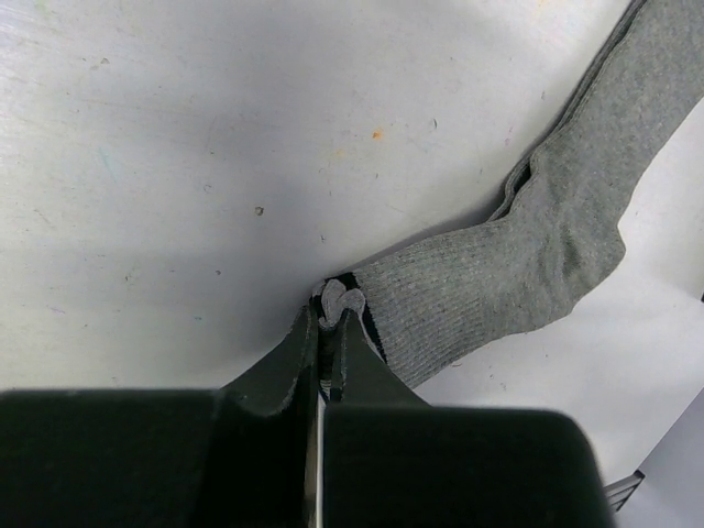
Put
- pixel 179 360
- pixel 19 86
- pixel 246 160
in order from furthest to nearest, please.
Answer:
pixel 179 360
pixel 246 160
pixel 19 86

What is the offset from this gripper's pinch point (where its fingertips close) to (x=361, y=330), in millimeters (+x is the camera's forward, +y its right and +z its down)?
(-30, 9, 0)

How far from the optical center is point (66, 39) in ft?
0.290

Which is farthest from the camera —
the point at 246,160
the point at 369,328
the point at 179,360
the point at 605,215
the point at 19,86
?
the point at 605,215

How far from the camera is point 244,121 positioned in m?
0.113

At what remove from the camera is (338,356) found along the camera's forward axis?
9.9cm

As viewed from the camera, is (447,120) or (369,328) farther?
(369,328)

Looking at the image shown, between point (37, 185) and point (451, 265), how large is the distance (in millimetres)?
138

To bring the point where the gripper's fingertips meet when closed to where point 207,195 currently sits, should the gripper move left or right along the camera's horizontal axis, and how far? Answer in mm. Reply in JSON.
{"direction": "left", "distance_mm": 33}

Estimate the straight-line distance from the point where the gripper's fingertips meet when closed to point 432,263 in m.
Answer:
0.048

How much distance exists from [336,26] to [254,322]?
0.094 m

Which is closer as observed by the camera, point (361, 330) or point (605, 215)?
point (361, 330)

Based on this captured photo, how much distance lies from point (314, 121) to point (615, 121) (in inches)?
5.36

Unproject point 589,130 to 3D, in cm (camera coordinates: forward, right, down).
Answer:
(17.3, 9.7, -5.5)

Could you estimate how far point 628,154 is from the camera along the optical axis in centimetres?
19.4

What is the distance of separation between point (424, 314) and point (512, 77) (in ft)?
0.309

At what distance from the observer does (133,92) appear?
99 mm

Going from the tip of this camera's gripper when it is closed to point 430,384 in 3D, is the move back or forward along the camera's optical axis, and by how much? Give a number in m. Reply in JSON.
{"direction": "forward", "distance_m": 0.070}

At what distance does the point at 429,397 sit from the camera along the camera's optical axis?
224 millimetres

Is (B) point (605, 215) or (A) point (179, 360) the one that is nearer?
(A) point (179, 360)

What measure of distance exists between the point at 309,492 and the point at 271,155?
0.086 m

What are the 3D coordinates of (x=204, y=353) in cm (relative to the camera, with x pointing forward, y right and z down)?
(14.4, -4.9, 2.9)

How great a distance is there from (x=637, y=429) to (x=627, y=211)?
34.4 cm

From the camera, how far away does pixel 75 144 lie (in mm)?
98

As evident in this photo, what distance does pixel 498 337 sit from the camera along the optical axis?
0.209m

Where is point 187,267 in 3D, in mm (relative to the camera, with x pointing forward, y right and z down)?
(126, -48, 0)

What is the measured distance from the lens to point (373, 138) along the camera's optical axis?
13.4 centimetres
